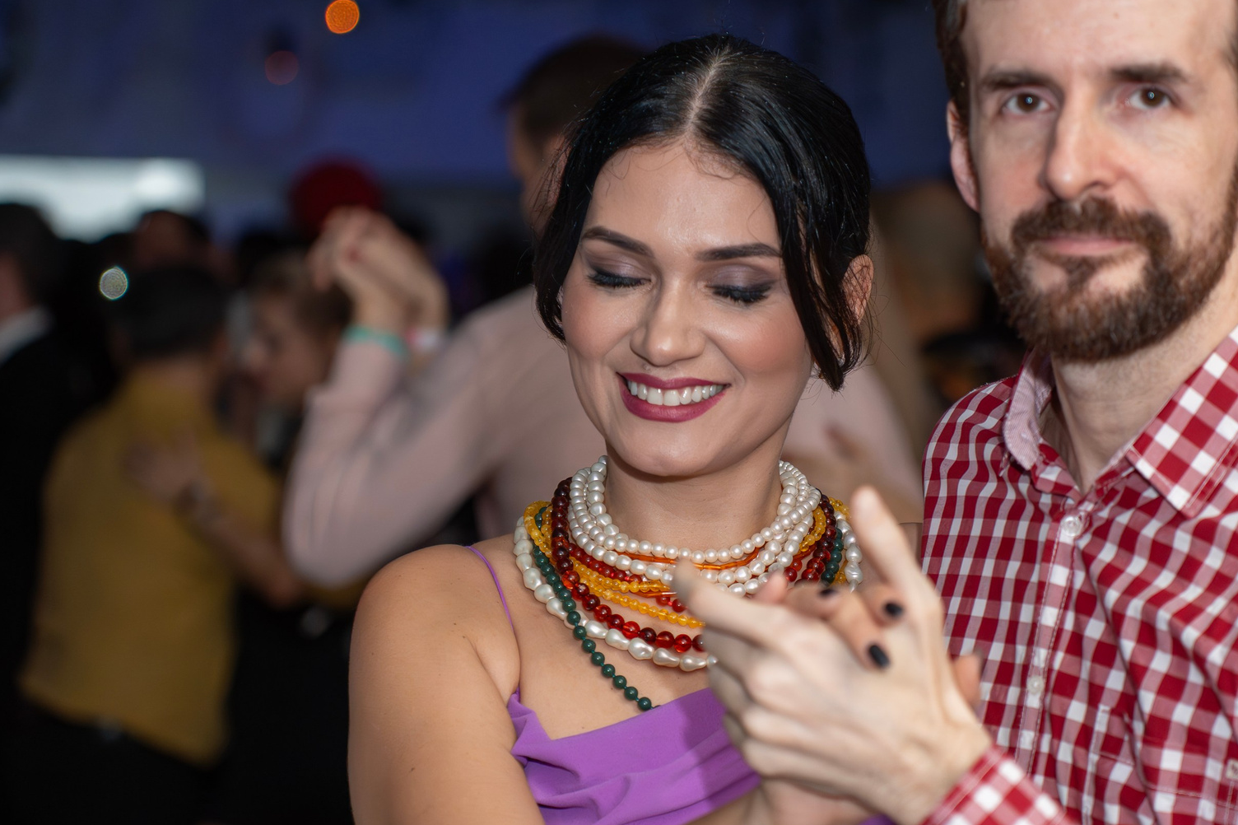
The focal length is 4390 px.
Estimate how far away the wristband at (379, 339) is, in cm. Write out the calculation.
Opposite edges: (344, 330), (408, 349)
Real size ≈ 7.0 cm
Apparent size = sqrt((408 - 344)^2 + (349 - 330)^2) = 67 px
Depth = focal length * real size / apparent size = 4390 * 7.0 / 67 = 458.7 cm
